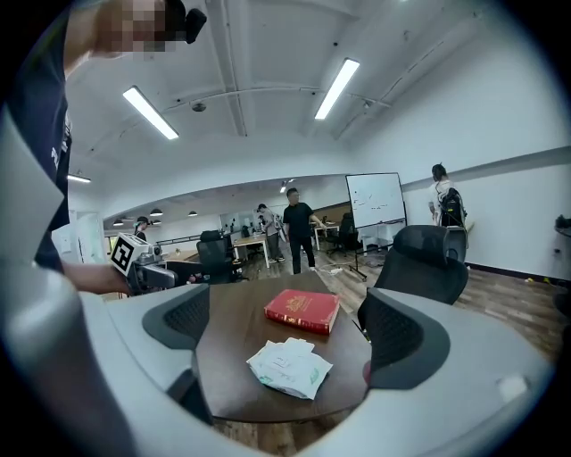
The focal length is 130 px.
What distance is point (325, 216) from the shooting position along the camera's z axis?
563.1 cm

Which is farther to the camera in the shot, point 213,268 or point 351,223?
point 351,223

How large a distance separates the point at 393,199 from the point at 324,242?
2982mm

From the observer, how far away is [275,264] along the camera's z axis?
11.691ft

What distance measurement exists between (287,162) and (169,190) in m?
3.164

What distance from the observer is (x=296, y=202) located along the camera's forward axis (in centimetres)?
241.0

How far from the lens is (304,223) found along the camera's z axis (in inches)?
94.98

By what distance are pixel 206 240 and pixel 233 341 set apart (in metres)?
2.095

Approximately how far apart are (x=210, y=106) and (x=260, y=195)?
340.0cm

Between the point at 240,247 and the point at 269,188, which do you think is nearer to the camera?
the point at 240,247

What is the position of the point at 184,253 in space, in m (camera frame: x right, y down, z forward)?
(-2.035, 0.614, 2.335)

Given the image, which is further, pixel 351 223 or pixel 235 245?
pixel 351 223

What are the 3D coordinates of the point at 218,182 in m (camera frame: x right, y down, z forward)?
(-1.613, -0.999, 3.008)

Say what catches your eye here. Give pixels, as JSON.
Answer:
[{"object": "pack", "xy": [290, 367]}]

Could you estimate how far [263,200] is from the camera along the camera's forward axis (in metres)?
5.138

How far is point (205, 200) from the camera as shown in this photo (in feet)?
15.409

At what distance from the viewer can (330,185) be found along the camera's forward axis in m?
4.909

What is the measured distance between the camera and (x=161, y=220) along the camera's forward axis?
4355 mm
